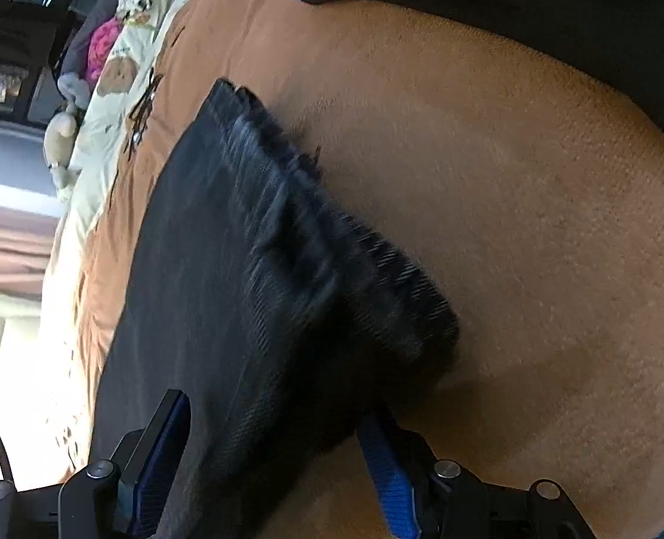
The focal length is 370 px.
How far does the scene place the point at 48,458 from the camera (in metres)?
1.020

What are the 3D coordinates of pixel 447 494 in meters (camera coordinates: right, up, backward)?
(0.027, -0.048, -0.070)

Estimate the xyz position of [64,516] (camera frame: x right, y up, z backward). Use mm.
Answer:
(-52, -49, -49)

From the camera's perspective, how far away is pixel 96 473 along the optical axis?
0.213ft

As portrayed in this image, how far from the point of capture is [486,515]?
62 millimetres

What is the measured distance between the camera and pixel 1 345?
1.246 metres

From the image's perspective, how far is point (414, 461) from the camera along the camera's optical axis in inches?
3.32

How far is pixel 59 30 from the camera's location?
124.7 centimetres

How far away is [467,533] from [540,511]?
0.020 metres

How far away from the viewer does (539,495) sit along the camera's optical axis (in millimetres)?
66

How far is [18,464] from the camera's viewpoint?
2.983ft

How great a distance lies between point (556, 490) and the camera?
2.63 inches

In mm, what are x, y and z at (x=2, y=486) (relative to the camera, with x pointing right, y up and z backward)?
(-75, -50, -52)
